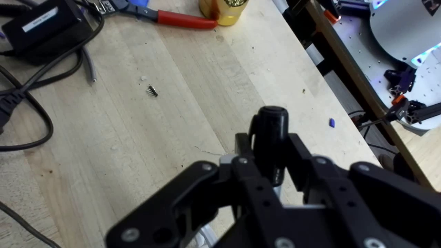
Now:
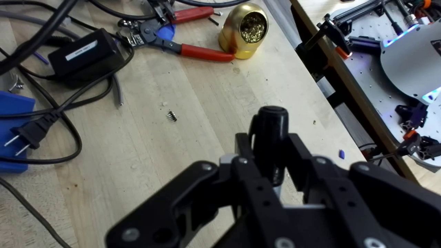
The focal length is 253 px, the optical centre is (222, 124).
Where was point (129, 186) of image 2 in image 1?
[110, 168]
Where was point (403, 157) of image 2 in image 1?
[391, 123]
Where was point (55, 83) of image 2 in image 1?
[16, 60]
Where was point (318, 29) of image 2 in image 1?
out of view
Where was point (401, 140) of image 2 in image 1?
[389, 106]
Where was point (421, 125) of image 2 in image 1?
[409, 89]
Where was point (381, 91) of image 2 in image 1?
[370, 56]
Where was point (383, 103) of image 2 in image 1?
[372, 69]
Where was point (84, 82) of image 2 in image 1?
[48, 57]
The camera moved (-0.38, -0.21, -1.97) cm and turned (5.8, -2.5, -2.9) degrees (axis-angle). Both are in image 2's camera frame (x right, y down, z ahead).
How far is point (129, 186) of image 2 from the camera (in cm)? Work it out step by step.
Same point in image 1: (110, 168)
Lens distortion: small
Without the rotation = (110, 168) rotated by (-5.8, 2.5, 2.9) degrees = (118, 188)
Disparity in x = 118 - 129 = -11 px
Pixels from centre = 118 - 222 = -104 px
Depth = (focal length * move right - pixels from centre * move ahead) / disparity = (253 * (-0.38) - (-104) * (-1.97)) / (-11) = (-96.14 - 204.88) / (-11) = -301.02 / (-11) = 27.4 cm
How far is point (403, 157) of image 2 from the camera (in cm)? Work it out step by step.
Same point in image 1: (391, 123)
Lens distortion: small
Without the rotation = (391, 123) rotated by (-5.8, 2.5, 2.9) degrees = (408, 158)
Disparity in x = 408 - 403 = 5 px, too small to triangulate
Estimated depth ~ 54.1 cm
